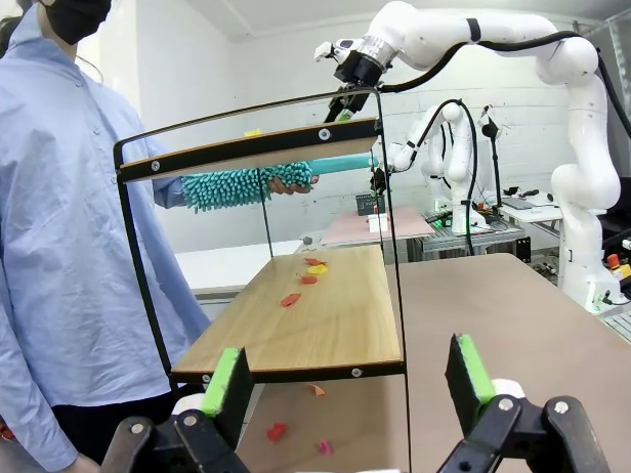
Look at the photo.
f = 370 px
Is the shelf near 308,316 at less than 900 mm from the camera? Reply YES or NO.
YES.

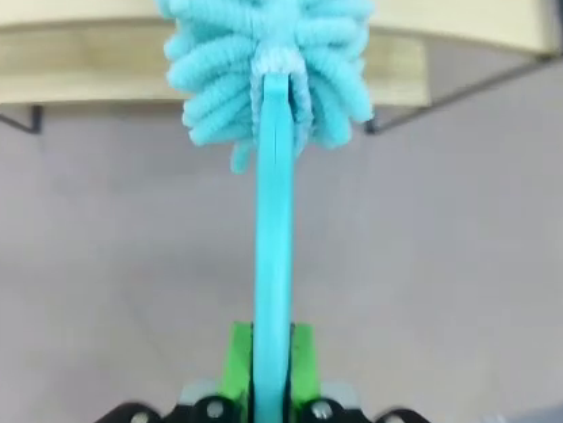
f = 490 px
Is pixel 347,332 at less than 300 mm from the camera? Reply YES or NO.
NO.

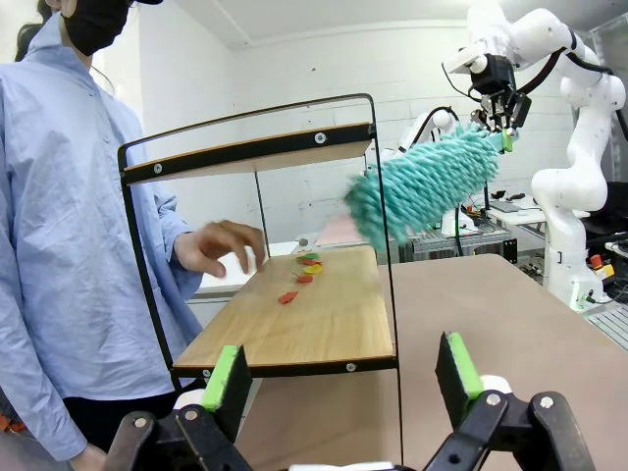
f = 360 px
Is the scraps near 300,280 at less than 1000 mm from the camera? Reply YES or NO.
YES.

